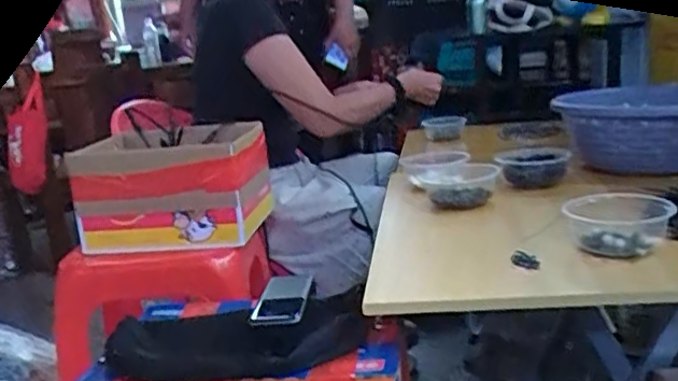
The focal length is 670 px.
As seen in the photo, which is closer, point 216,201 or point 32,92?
point 216,201

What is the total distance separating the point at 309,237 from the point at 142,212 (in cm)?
36.8

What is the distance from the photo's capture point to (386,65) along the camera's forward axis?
2.62 meters

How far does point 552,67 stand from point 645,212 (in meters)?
1.12

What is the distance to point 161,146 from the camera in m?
1.09

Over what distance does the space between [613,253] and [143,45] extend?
2317 millimetres

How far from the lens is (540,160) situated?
3.178 ft

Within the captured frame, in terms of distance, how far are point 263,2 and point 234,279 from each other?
0.61 m

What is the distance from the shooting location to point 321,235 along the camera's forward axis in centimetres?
133.3

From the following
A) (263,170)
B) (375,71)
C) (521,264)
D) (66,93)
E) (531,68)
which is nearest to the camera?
(521,264)

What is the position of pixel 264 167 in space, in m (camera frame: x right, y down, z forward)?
(-0.140, -0.043, 1.247)

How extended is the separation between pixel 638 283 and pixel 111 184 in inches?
31.88

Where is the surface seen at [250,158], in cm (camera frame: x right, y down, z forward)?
(-16.1, -5.8, 120.9)

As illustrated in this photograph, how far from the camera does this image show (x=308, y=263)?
4.474 ft

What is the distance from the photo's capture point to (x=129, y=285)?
1091 millimetres

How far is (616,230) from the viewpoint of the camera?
0.69m

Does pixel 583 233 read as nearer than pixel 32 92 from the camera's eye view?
Yes

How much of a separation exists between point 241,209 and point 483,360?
0.69 meters

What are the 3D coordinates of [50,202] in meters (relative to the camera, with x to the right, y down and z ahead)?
(-0.849, 0.036, 1.956)

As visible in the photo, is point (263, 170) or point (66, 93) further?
point (66, 93)

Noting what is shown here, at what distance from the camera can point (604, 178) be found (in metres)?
0.96

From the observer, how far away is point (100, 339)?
1.09 meters

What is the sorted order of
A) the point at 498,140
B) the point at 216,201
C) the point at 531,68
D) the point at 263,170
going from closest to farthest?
the point at 216,201
the point at 263,170
the point at 498,140
the point at 531,68
